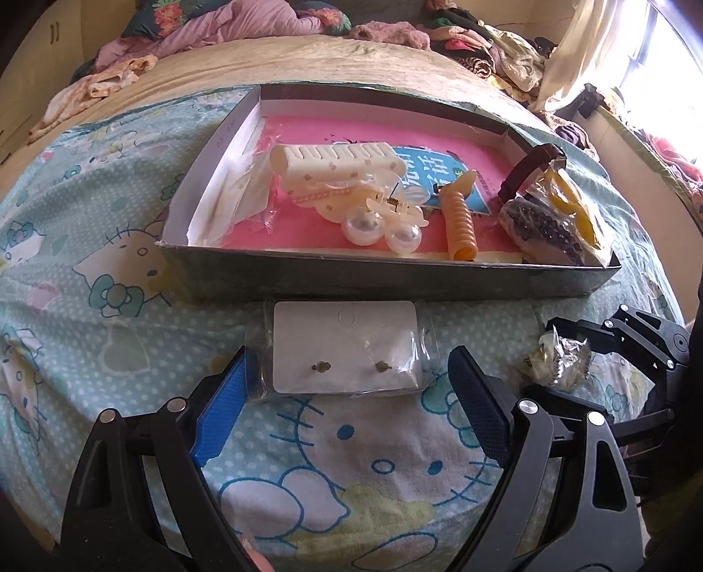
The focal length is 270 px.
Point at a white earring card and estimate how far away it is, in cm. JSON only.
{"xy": [345, 352], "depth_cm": 10.9}
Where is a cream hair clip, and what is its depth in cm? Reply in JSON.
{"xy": [338, 165], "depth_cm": 12.6}
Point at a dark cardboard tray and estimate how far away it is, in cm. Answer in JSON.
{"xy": [351, 279], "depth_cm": 10.8}
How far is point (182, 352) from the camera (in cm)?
10.2
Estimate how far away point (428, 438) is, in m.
0.103
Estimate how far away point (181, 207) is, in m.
0.104
